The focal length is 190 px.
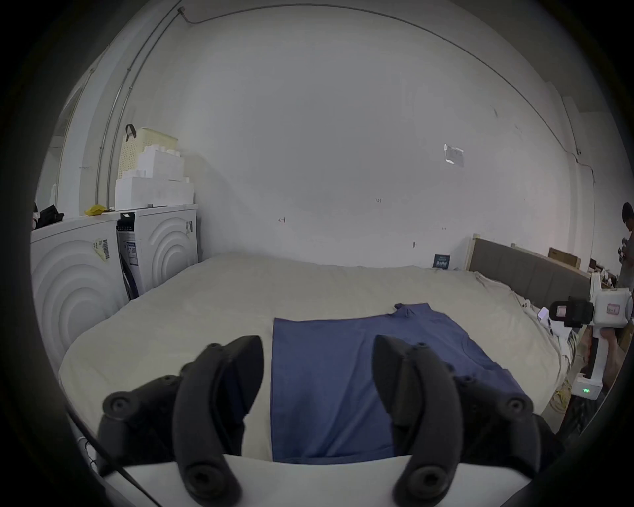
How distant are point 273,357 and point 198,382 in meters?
0.410

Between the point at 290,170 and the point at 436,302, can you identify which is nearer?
the point at 436,302

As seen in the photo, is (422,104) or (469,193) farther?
(469,193)

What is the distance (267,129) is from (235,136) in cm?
23.5

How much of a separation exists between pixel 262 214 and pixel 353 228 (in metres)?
0.631

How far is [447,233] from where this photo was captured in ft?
4.259

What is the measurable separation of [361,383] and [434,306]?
0.560 metres

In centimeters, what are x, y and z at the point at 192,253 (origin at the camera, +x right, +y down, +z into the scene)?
(-83.8, -0.4, 108.2)

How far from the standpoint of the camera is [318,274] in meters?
1.011

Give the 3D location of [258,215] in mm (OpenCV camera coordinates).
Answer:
(-408, -267, 1228)

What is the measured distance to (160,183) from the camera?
73.0cm

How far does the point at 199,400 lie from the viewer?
0.044 m

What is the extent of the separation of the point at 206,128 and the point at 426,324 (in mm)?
1781

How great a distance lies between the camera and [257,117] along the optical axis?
3.449ft

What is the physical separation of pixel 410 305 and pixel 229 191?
1290 mm

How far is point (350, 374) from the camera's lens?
14.42 inches

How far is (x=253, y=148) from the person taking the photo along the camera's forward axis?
111.2 cm

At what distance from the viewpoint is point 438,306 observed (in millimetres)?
706

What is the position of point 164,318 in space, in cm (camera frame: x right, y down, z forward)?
(-48.6, 20.4, 44.1)

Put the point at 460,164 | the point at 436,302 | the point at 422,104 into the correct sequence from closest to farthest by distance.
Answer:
the point at 436,302 → the point at 422,104 → the point at 460,164

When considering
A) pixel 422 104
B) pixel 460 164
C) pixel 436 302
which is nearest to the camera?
pixel 436 302

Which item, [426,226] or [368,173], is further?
[426,226]

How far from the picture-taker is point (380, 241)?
1.295m
